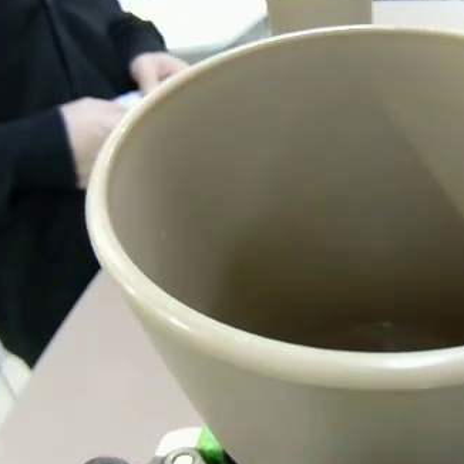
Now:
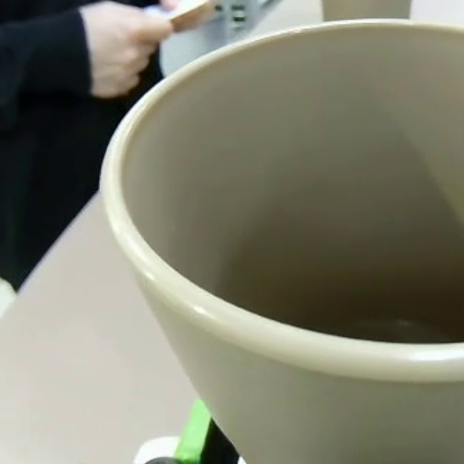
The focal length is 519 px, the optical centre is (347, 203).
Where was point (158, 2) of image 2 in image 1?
[138, 87]
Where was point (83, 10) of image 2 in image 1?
[63, 109]
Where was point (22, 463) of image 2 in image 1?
out of view
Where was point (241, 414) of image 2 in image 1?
on the gripper
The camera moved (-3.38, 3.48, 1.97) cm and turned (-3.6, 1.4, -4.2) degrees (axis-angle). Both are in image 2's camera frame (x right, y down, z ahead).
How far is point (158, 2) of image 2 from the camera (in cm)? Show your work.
Same point in image 1: (138, 87)
Lens distortion: too large to triangulate
Estimated depth ~ 52.5 cm
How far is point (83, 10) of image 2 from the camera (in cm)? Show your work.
Same point in image 1: (63, 109)
Lens distortion: too large to triangulate
Estimated depth ~ 38.7 cm
